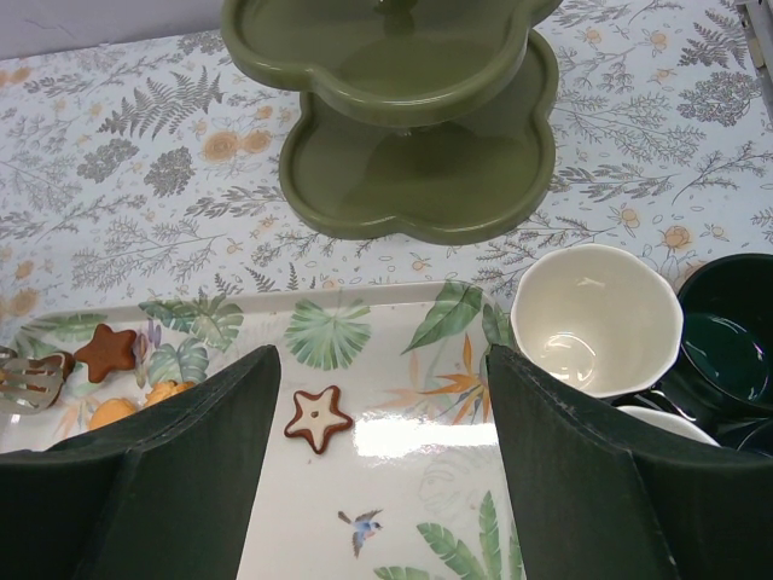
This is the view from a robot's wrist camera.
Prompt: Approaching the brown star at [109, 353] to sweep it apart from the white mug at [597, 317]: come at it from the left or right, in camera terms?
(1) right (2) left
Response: (1) right

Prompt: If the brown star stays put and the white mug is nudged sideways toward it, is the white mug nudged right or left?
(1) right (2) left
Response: (2) left

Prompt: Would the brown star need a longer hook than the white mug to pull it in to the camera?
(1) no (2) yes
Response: (2) yes

